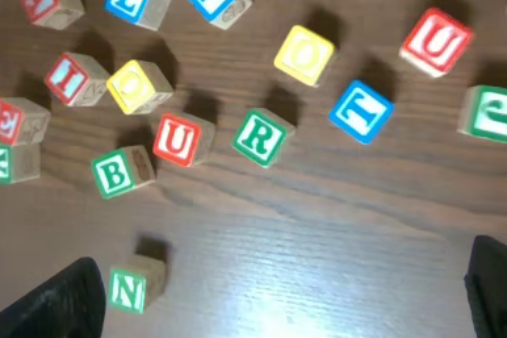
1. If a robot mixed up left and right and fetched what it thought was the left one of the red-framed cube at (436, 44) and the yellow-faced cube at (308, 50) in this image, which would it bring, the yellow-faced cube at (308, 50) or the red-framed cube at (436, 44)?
the red-framed cube
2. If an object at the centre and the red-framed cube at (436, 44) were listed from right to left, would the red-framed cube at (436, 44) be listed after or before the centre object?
before
